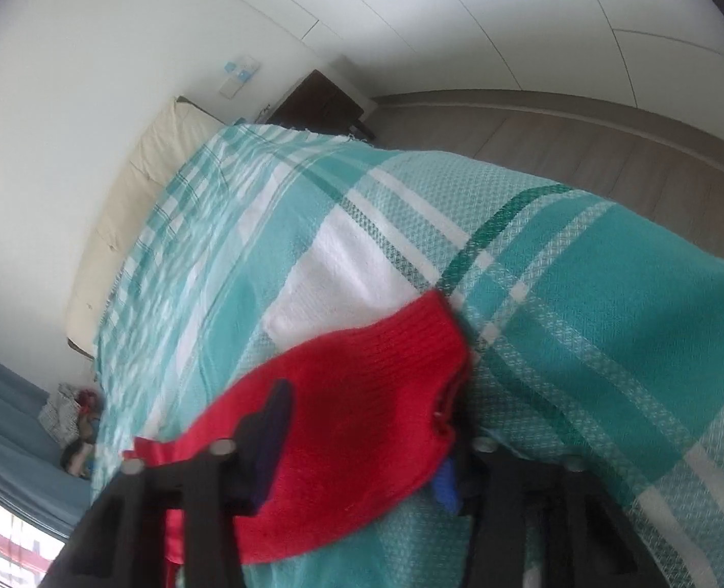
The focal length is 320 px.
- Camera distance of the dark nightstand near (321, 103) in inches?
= 48.9
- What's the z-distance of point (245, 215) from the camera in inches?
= 12.2
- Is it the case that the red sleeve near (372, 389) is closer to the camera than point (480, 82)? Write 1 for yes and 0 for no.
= 1
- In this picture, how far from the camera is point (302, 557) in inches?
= 3.8
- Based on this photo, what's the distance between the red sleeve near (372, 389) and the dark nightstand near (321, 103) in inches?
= 57.7
